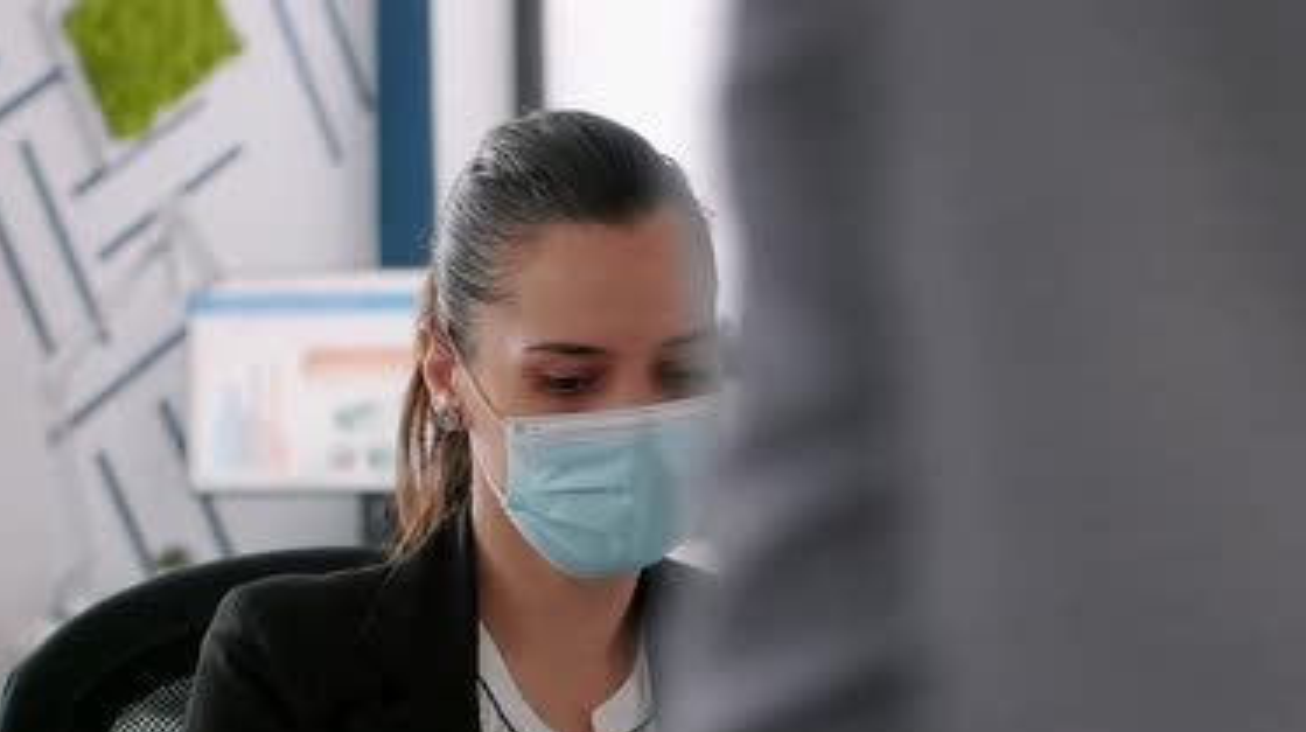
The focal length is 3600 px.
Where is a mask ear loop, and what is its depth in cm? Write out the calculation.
Location: (484, 408)
Edge pixels: (439, 327), (505, 506)
Apparent span = √((505 - 439)² + (506 - 327)²) = 191 px
True span ≈ 9.4 cm
Depth = focal length · true span / apparent span = 3600 · 9.4 / 191 = 177.2 cm
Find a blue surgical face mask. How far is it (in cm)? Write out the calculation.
Location: (607, 485)
Edge pixels: (502, 506), (709, 457)
Apparent span = √((709 - 502)² + (506 - 457)²) = 213 px
True span ≈ 10.4 cm
Depth = focal length · true span / apparent span = 3600 · 10.4 / 213 = 175.8 cm
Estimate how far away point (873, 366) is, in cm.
82.1
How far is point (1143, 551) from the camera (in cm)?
81.1
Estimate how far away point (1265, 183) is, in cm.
80.6
